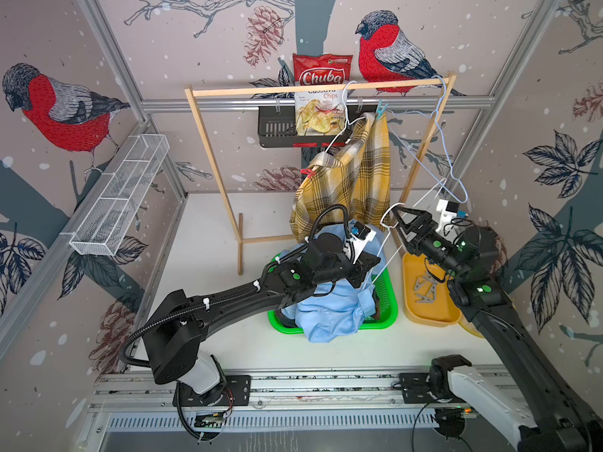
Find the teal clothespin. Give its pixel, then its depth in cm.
(381, 110), 79.5 cm
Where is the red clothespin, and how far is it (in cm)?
(310, 174), 69.3 cm
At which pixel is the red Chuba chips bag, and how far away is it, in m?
(317, 114), 0.873 m
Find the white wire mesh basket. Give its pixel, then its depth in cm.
(99, 237), 69.8 cm
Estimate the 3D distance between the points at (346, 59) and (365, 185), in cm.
40.5
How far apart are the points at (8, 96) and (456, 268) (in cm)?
96.9
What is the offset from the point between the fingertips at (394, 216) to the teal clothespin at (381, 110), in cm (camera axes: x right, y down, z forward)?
-0.9, -30.5, 8.8
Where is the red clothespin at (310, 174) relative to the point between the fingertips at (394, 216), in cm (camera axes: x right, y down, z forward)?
-21.6, -10.5, -1.4
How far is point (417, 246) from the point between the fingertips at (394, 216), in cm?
10.7
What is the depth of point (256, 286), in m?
0.511
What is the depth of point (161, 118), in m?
0.999
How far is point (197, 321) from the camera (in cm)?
43.4
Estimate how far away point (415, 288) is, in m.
0.932
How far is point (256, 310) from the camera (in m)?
0.515
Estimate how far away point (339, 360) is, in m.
0.816
